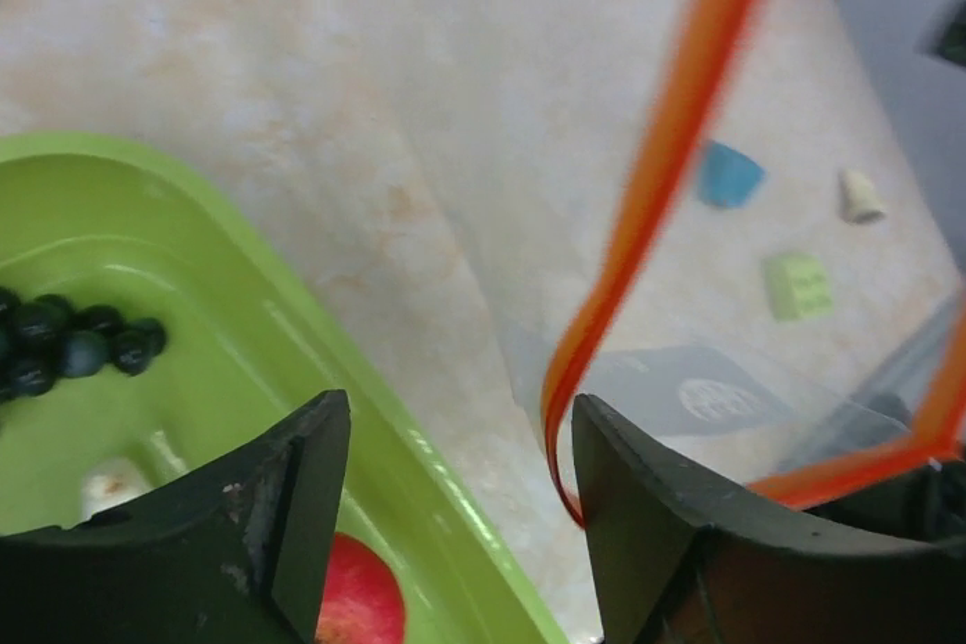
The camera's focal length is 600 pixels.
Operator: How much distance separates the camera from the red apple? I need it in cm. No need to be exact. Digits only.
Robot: 23
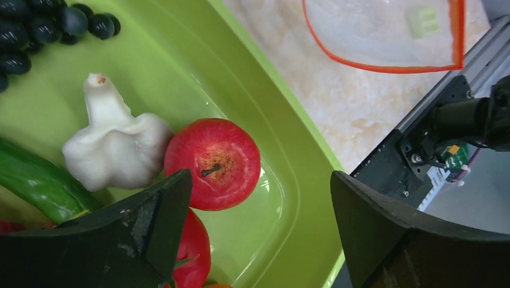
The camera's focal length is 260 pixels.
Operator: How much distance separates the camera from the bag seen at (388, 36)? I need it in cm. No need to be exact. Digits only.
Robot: 37
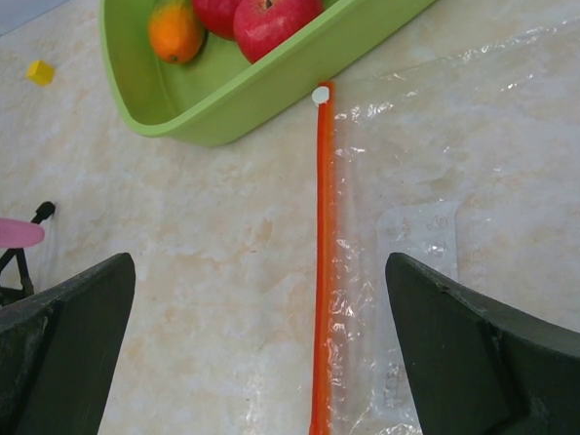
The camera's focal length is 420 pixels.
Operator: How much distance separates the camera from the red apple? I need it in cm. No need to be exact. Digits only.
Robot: 33
